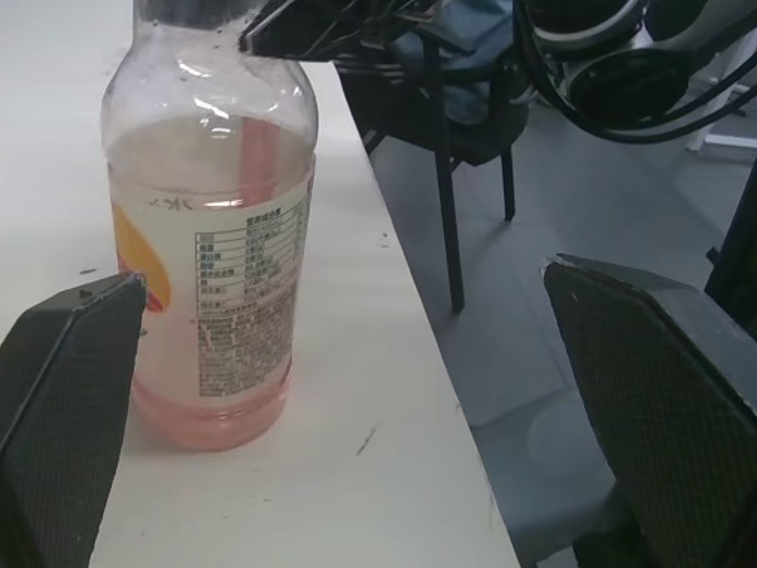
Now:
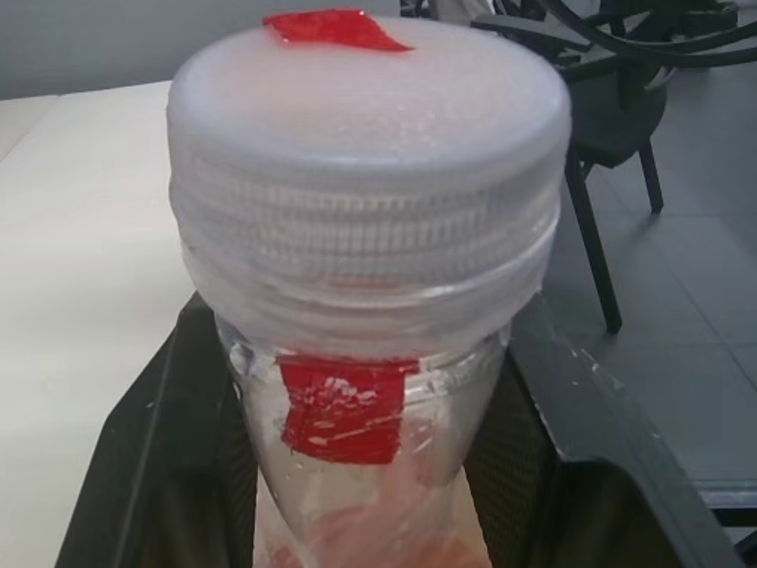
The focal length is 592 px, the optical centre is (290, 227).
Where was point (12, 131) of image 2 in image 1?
out of view
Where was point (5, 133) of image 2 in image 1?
out of view
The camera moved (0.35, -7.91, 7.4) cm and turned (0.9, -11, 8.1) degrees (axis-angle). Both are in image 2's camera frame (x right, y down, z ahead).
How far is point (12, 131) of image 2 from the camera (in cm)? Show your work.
In image 1: out of view, so can't triangulate
Estimated depth ~ 59.3 cm
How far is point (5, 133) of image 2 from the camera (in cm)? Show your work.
In image 1: out of view, so can't triangulate
Estimated depth ~ 59.2 cm
